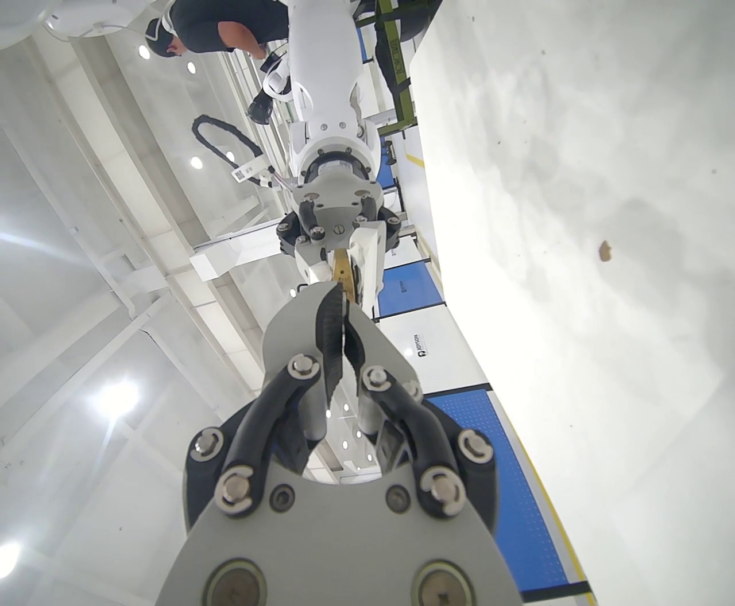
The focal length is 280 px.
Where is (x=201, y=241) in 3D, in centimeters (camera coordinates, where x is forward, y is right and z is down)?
(420.6, -226.9, -101.1)

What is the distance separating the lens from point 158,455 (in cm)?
285.8

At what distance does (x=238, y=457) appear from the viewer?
0.064 m

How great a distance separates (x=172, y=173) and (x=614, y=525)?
5.011m

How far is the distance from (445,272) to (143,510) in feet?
11.922

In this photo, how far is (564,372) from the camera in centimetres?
25.5

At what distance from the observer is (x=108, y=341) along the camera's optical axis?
2735 millimetres

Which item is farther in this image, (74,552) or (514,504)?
(74,552)

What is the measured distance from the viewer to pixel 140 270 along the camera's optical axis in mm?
3321

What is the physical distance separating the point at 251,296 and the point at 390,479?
17.174 ft

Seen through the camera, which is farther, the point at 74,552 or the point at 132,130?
the point at 132,130

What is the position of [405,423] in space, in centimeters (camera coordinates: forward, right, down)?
(7.5, 1.6, 3.2)

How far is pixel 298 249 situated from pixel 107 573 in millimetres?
3724

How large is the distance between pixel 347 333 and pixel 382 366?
2.7 cm

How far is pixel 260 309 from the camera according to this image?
16.977ft

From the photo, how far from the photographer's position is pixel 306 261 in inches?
6.60

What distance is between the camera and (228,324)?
4.075 m

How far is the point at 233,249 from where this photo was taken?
4.094m

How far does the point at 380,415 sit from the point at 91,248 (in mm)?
3923

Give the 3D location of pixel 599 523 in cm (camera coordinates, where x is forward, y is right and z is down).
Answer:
(23.0, 23.4, 20.2)

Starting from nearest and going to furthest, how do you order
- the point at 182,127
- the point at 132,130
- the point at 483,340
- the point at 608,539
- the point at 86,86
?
the point at 608,539, the point at 483,340, the point at 86,86, the point at 132,130, the point at 182,127

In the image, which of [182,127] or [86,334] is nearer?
[86,334]

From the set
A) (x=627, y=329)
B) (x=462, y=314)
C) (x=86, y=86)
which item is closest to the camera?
(x=627, y=329)
